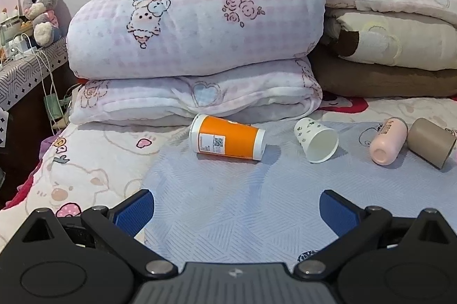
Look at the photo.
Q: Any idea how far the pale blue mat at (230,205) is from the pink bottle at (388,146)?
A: Somewhere around 0.311 meters.
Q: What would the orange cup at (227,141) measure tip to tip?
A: Looks like 0.139 meters.
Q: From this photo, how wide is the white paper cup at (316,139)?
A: Maybe 0.069 meters.
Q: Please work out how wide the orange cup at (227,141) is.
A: About 0.068 meters, judging by the image.
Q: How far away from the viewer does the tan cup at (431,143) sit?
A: Looks like 0.415 meters.
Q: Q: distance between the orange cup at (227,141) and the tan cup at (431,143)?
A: Straight line: 0.418 meters.
